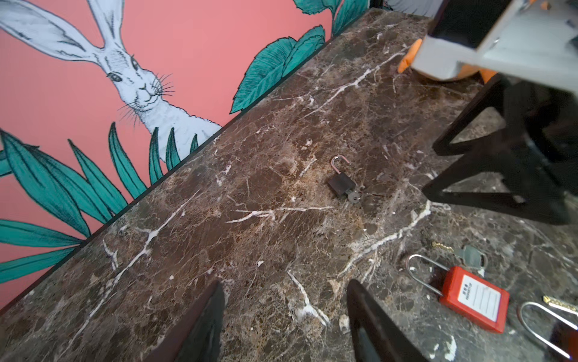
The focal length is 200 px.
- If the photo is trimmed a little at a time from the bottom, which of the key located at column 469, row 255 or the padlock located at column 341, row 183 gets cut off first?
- The key
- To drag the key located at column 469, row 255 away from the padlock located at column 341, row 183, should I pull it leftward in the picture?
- No
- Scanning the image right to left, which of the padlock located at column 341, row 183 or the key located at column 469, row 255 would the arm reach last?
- The padlock
